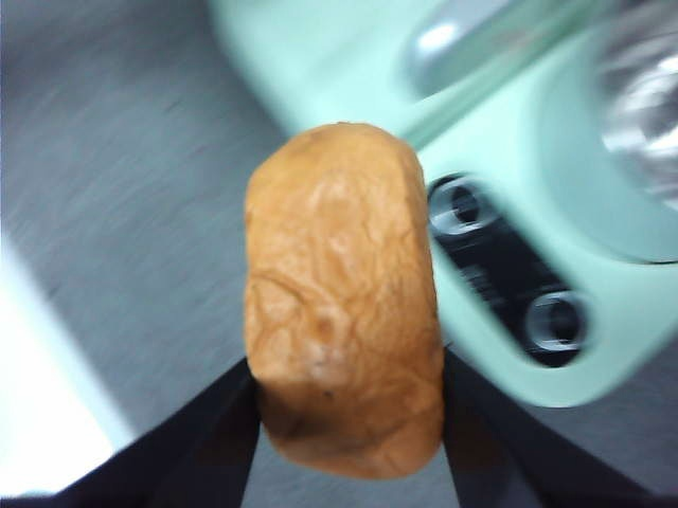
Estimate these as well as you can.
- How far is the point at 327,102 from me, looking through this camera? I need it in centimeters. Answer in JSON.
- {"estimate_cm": 27.8}
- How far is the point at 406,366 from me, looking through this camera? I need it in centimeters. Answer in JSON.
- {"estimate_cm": 11.0}
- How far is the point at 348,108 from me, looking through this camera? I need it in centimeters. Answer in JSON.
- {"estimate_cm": 27.6}
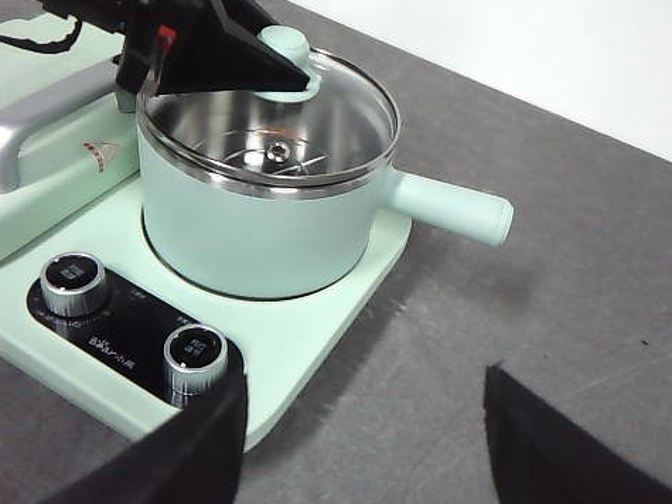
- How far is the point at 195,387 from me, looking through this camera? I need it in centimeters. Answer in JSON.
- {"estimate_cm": 33.9}
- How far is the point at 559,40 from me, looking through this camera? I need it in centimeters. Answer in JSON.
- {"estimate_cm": 68.7}
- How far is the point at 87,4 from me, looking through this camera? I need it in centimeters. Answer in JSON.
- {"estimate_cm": 31.5}
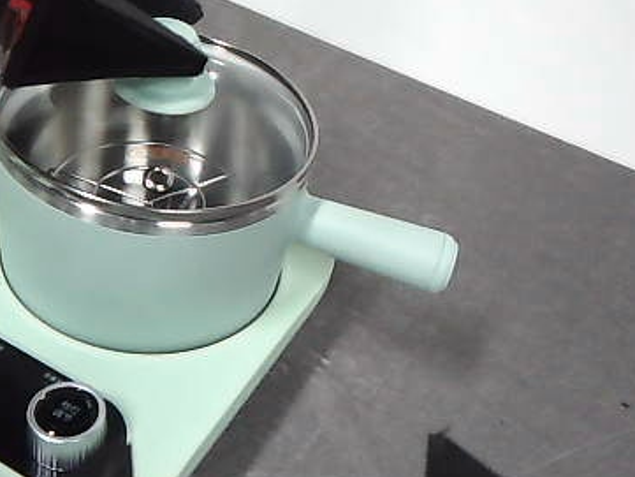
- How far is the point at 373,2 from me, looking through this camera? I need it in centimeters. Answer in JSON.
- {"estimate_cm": 76.3}
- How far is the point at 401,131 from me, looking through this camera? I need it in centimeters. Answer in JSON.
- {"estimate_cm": 69.9}
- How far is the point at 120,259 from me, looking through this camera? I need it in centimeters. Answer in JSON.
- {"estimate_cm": 34.2}
